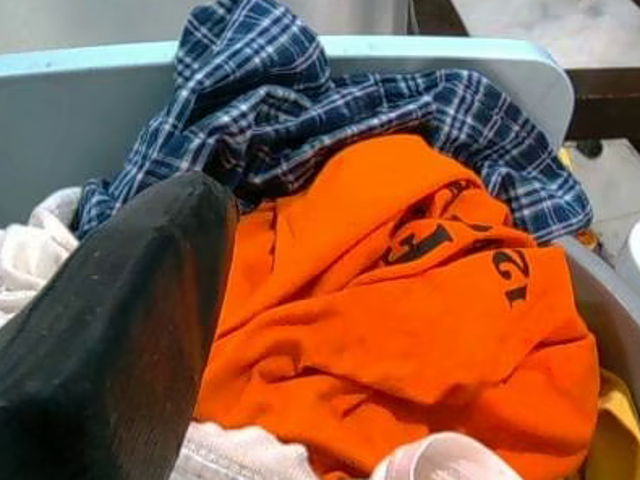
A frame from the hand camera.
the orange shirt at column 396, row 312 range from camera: 227 millimeters
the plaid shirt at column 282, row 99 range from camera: 310 millimeters
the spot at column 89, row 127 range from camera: 381 millimeters
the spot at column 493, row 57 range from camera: 371 millimeters
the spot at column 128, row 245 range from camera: 75 millimeters
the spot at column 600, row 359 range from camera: 318 millimeters
